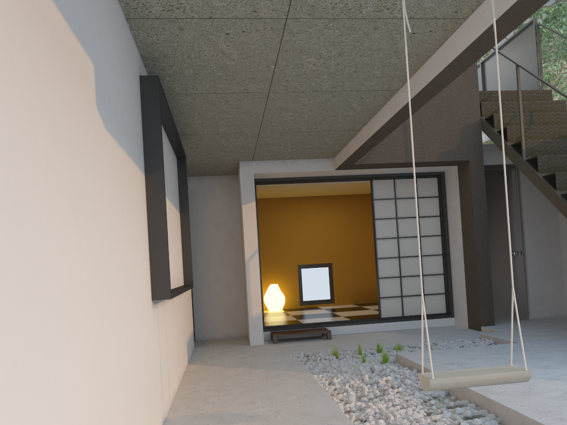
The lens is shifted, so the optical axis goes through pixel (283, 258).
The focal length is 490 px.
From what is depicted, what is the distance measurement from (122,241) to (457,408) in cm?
214

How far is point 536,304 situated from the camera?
620 cm

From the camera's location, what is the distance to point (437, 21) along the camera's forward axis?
2668 millimetres

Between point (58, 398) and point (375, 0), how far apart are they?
2.26 metres

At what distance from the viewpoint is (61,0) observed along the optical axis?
140cm

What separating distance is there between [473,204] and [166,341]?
13.5 ft

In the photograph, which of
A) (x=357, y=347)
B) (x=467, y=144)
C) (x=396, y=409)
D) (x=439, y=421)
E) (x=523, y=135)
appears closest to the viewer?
(x=439, y=421)

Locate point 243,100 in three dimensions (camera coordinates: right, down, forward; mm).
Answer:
(-306, -1204, 3731)

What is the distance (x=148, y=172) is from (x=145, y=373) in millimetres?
1116

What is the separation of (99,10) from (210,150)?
10.9ft

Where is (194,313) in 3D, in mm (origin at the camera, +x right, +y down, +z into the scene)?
(-1181, 729, 6498)

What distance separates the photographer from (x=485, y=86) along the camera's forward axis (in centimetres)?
781

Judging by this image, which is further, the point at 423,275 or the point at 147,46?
the point at 423,275

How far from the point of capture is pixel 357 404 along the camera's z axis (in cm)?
317

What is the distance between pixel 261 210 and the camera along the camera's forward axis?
29.5 ft

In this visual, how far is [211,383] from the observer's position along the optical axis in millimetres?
3942

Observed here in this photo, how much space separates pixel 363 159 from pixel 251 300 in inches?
82.9

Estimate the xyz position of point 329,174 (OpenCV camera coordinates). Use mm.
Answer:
(582, -1067, 6158)

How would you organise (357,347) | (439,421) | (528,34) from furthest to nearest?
(528,34) → (357,347) → (439,421)

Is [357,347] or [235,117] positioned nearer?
[235,117]

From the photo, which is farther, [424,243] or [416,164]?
[424,243]

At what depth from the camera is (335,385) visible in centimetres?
377

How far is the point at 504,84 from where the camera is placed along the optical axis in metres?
7.29
